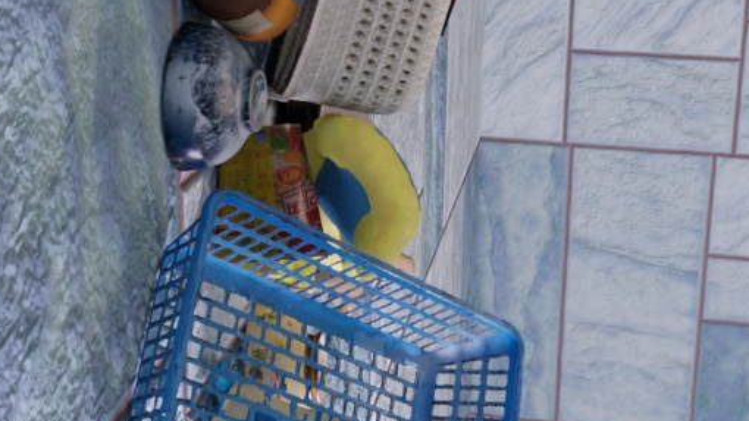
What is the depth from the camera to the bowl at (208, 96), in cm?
102.2
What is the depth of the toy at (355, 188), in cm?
119.1
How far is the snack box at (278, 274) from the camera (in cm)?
127.5
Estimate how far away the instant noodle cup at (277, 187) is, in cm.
112.2
